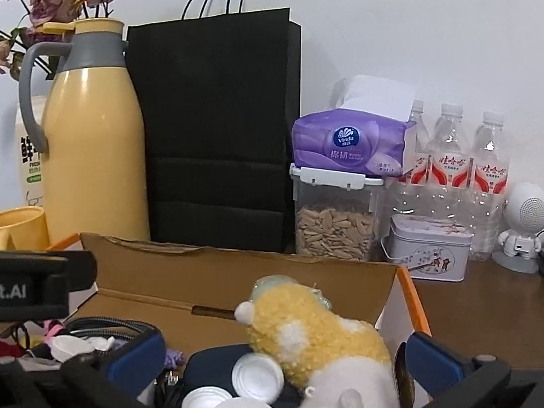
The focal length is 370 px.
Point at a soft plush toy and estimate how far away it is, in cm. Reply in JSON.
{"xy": [334, 357], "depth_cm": 21.0}
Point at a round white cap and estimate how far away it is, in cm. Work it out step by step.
Pixel: (256, 375)
Opposite edges: (232, 370), (283, 383)
Apparent size = √((283 − 232)² + (383 − 370)²) = 53 px
True size ≈ 3.2 cm
Depth = focal length × true size / apparent size = 370 × 3.2 / 53 = 22.3 cm
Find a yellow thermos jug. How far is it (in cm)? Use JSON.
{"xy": [90, 138], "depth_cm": 35.1}
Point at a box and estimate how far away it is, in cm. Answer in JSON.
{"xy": [433, 248], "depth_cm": 43.3}
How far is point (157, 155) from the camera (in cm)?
49.0
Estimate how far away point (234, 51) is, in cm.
41.8
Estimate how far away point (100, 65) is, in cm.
34.4
